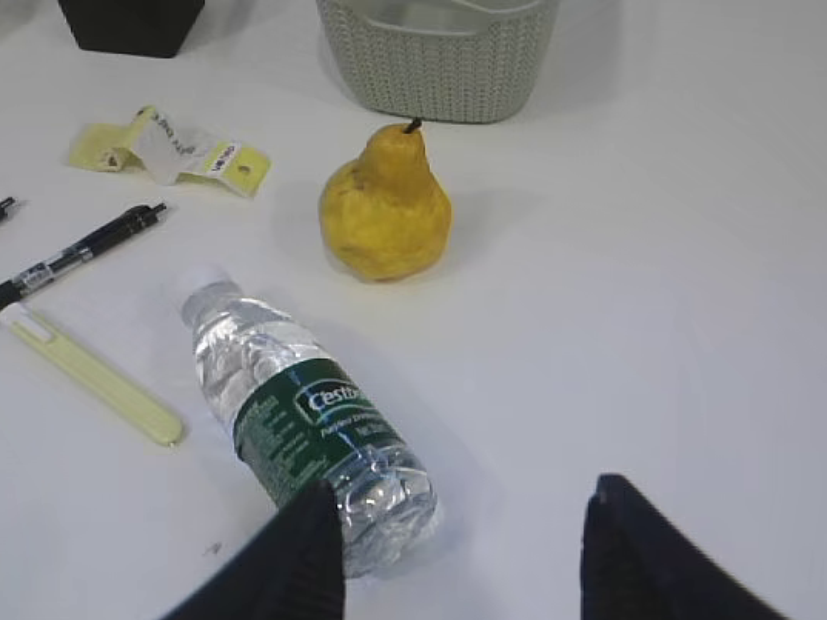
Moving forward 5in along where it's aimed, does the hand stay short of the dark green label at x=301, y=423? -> Yep
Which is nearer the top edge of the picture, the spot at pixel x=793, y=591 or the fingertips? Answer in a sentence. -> The fingertips are nearer the top of the picture than the spot at pixel x=793, y=591.
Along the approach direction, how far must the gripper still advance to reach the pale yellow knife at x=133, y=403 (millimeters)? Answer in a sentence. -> The forward distance from the fingertips along the tool axis to the pale yellow knife at x=133, y=403 is 239mm.
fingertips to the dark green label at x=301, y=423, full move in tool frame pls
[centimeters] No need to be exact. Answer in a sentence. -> The hand-frame displacement from the fingertips to the dark green label at x=301, y=423 is 6cm to the left, 9cm down and 18cm forward.
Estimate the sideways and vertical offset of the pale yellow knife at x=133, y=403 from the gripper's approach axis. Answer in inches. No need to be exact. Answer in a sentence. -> In gripper coordinates, pointing the fingers straight at the pale yellow knife at x=133, y=403 calls for a shift of 6in to the left and 4in down.
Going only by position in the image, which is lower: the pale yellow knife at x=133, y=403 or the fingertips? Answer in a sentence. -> In the image, the fingertips appear lower than the pale yellow knife at x=133, y=403.
